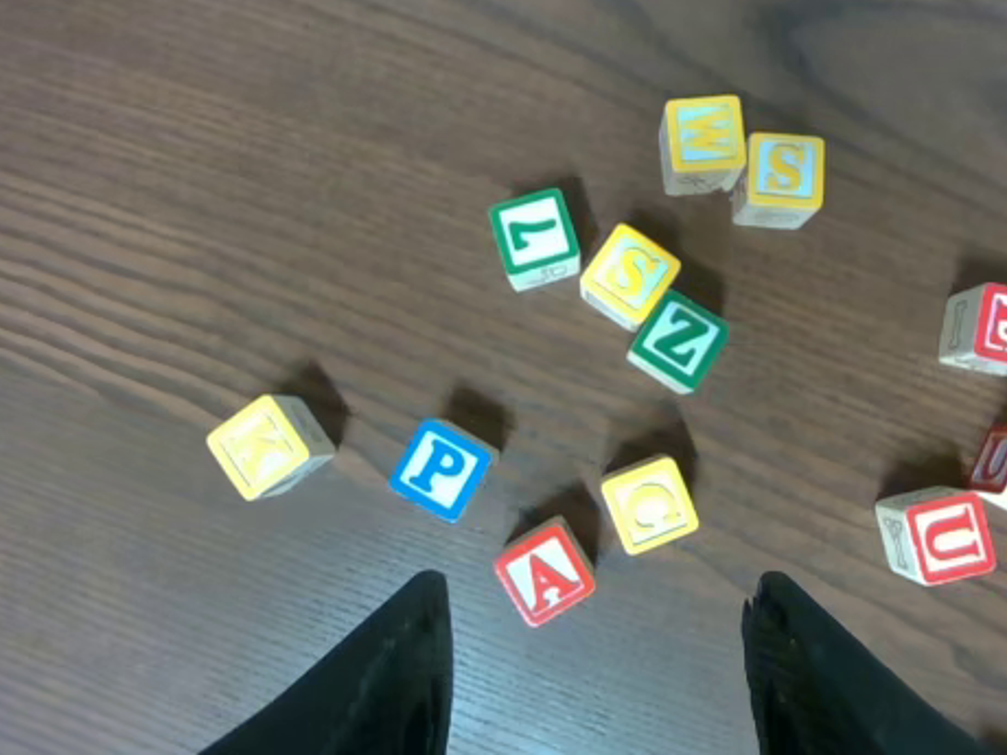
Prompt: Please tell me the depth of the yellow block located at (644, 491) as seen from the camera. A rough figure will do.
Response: The depth is 27 centimetres.

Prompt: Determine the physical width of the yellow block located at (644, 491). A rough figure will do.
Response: Roughly 3 centimetres.

